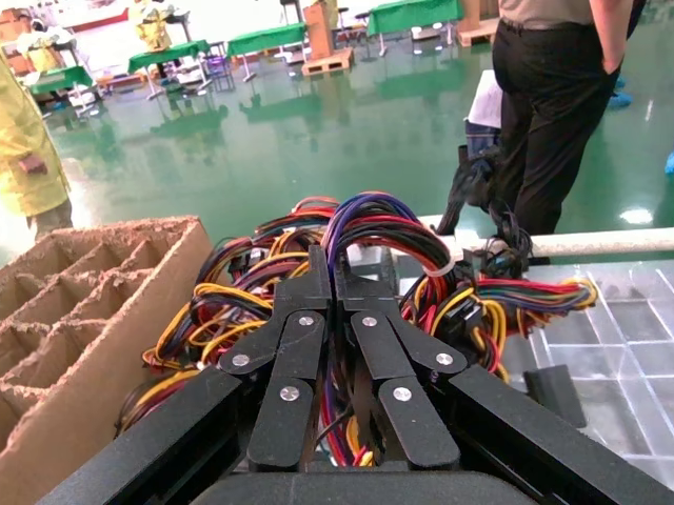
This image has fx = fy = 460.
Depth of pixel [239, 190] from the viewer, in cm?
~304.6 centimetres

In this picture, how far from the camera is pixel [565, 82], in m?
~1.440 metres

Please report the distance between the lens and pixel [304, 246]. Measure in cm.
~48.9 centimetres

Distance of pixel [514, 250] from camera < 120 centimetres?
yes

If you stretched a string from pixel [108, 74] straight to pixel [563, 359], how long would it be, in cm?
~639.5 centimetres

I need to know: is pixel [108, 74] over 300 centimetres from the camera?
yes

